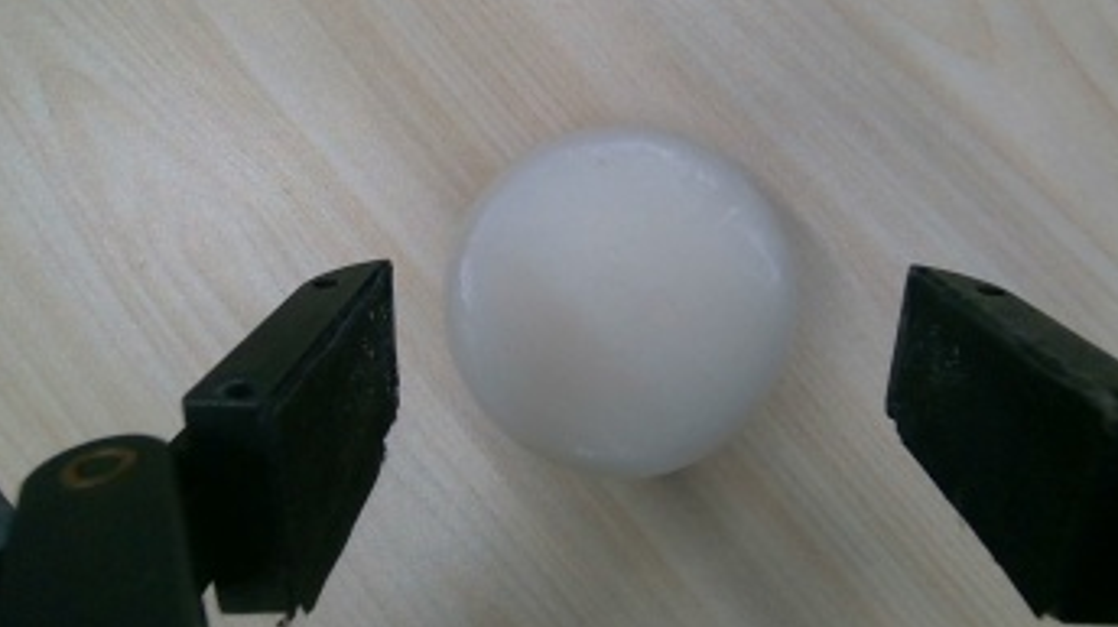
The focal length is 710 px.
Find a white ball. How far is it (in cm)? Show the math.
Position in the image: (619, 316)
Endpoints: (450, 303), (794, 303)
Apparent span = 794 - 450 = 344 px
Physical span ≈ 6.2 cm
Depth = focal length × physical span / apparent span = 710 × 6.2 / 344 = 12.8 cm
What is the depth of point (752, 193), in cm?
12.8
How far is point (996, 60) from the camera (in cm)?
16.1
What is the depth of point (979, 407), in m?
0.079
